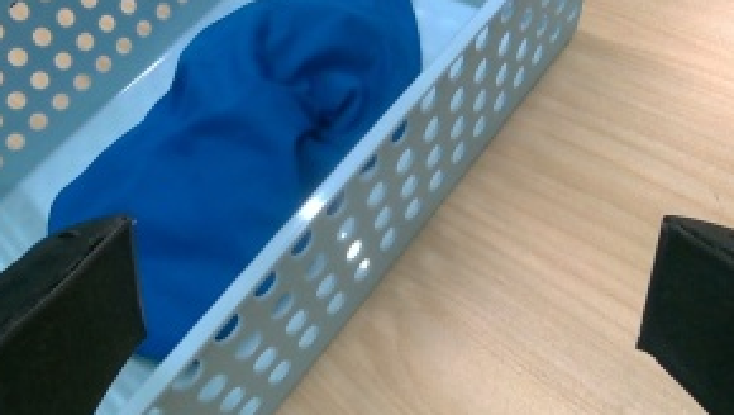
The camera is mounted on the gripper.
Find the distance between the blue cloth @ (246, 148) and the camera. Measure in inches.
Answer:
8.3 inches.
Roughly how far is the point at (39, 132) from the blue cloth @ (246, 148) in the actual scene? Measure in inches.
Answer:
5.4 inches.
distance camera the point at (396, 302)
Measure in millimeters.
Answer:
212 millimeters.
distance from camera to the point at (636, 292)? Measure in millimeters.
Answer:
199 millimeters.
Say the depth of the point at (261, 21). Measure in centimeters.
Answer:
24.3 centimeters.
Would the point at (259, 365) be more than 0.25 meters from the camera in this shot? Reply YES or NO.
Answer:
NO.
